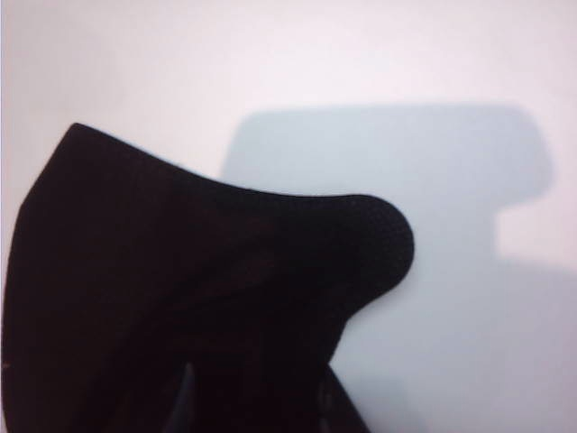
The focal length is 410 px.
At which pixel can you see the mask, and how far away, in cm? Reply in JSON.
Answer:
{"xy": [181, 270], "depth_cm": 10.7}

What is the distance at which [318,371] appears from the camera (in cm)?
10.1

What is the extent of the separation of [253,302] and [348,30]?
0.076m

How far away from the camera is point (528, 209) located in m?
0.101

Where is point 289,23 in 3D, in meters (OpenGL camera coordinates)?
(-0.001, 0.053, -0.113)

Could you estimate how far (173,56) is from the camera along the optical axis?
11.7 cm

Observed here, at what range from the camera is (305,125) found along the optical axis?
110 mm

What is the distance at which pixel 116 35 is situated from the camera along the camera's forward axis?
12.0cm

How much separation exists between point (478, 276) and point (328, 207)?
0.133 ft

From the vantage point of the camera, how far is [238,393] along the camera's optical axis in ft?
0.333

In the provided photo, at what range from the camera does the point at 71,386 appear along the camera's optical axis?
0.111m

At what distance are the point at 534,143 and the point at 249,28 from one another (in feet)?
0.264

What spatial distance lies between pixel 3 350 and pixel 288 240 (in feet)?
0.288

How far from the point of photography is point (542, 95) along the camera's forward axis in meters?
0.102

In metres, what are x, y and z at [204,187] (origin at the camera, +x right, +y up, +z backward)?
(-0.024, 0.007, -0.109)
